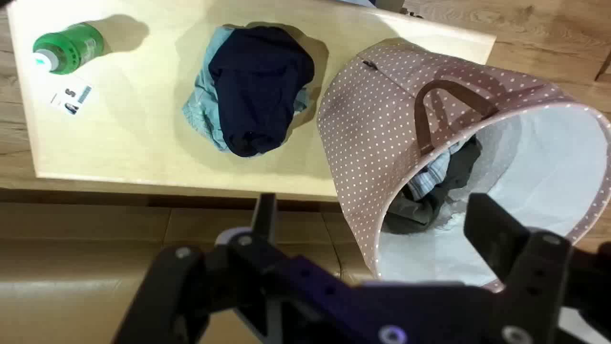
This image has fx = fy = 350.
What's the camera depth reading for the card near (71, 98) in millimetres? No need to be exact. 745
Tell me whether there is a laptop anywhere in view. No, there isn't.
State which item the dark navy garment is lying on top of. The dark navy garment is lying on top of a light blue piece of clothing.
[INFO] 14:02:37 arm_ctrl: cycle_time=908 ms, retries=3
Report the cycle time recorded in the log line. The recorded cycle time is 908 ms.
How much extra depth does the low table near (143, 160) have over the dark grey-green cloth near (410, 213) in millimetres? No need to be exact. 111
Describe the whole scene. A black robotic gripper hangs over a light wooden table that holds a pile of clothes, a green bottle and a small card. A polka-dot fabric basket with a white lining lies tipped toward the camera with some clothes inside. A brown cushioned seat is in front of the table, and wooden flooring shows around the edges.
